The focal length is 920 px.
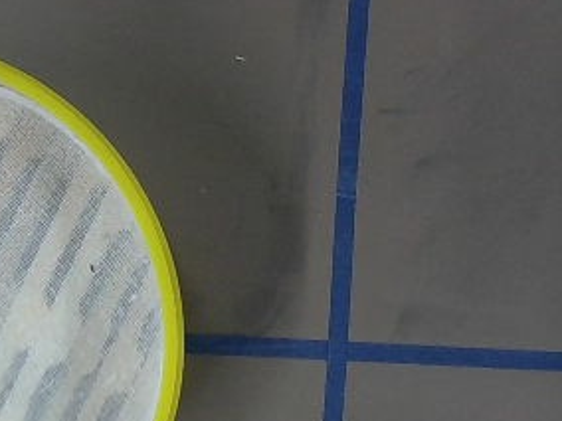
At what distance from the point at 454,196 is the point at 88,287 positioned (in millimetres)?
195

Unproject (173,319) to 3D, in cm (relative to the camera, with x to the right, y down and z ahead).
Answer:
(-3.8, 3.8, 31.9)

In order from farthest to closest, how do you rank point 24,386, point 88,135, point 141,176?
1. point 141,176
2. point 24,386
3. point 88,135

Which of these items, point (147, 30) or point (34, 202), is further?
point (147, 30)

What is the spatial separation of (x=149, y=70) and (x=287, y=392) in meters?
0.169

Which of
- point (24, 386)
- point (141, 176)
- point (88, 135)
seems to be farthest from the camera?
point (141, 176)

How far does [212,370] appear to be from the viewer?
43.9cm

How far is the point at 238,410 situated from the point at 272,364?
0.028m

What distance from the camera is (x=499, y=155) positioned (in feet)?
1.514

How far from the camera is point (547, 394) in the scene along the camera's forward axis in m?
0.460

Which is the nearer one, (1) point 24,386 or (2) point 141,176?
(1) point 24,386

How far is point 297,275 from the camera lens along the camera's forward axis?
447 millimetres

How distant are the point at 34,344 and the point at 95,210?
0.189ft

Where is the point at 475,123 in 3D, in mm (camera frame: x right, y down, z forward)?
(94, -41, 461)

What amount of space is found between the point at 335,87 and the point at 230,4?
6.3 cm

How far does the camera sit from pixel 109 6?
1.447ft

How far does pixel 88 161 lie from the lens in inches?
13.70

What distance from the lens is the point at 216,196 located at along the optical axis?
0.443 m

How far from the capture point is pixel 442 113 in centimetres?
45.9

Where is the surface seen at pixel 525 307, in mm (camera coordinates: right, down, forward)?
(120, 48, 460)

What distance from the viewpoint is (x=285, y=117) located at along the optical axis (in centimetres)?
44.9

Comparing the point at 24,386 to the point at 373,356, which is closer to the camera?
the point at 24,386
